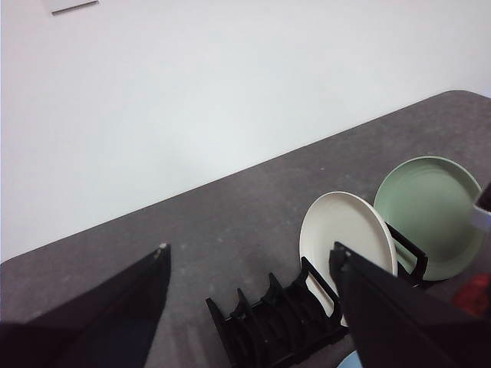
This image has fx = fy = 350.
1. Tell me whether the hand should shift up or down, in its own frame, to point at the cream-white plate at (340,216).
Down.
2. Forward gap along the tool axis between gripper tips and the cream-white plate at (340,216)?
About 38.9 cm.
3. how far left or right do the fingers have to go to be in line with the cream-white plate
Right by 14.2 cm.
